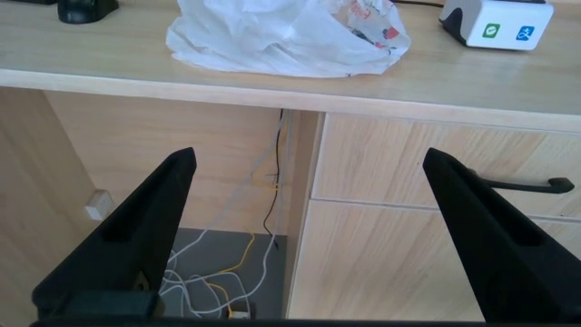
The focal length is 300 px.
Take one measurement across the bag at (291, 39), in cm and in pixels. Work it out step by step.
Physical size ≈ 27.6 cm
Endpoints: (166, 39), (409, 39)
Size in pixels = 409 - 166 = 243 px
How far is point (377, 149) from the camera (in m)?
0.337
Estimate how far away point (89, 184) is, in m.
1.099
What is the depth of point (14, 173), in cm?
81.7
